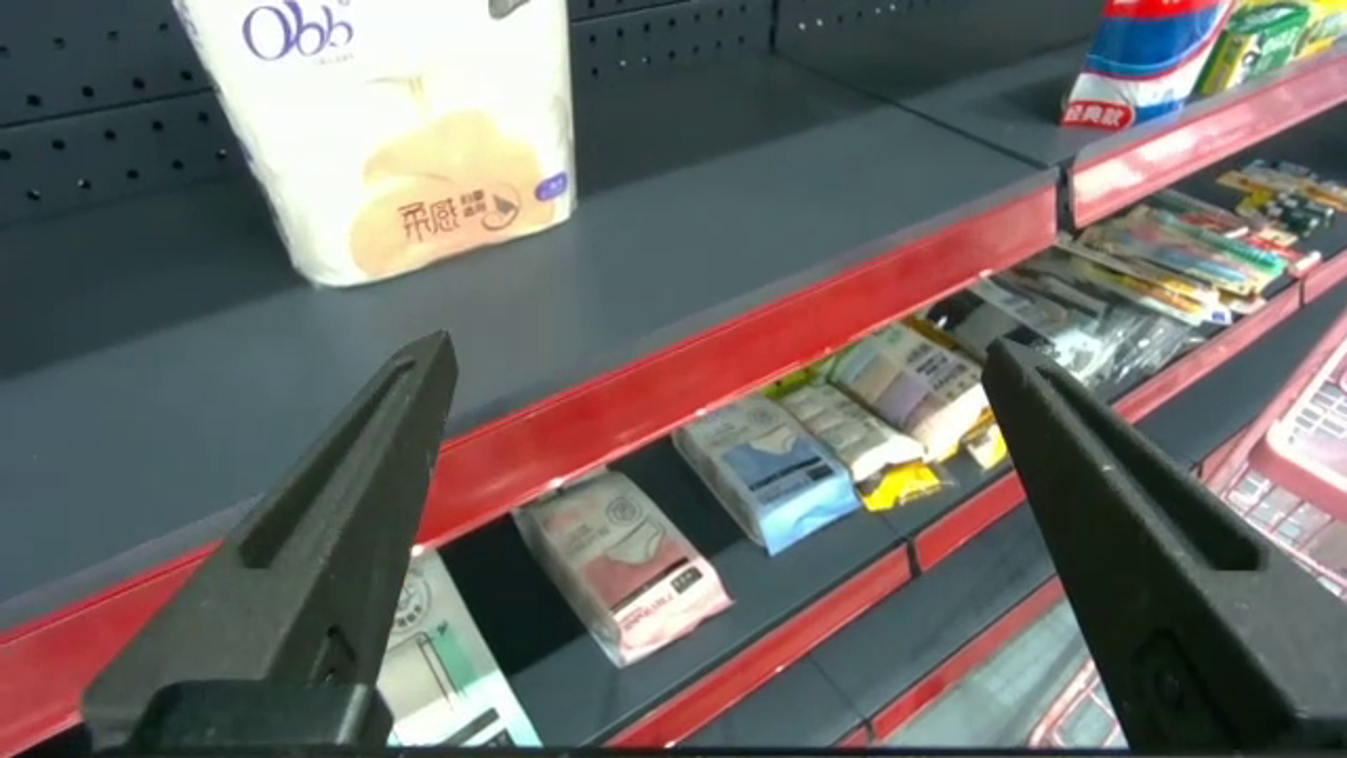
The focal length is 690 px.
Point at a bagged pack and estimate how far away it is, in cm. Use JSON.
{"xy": [394, 97], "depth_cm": 31.8}
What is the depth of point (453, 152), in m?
0.348
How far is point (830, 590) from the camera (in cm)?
70.7
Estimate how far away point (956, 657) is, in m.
1.055
